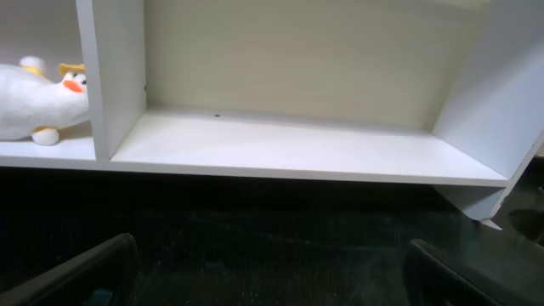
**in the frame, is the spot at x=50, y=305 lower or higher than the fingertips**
Lower.

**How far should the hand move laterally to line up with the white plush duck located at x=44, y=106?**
Left 24.4 centimeters.

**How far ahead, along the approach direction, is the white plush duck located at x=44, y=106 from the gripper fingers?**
20.5 centimeters.

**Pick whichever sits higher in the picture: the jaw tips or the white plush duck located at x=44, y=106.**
The white plush duck located at x=44, y=106.

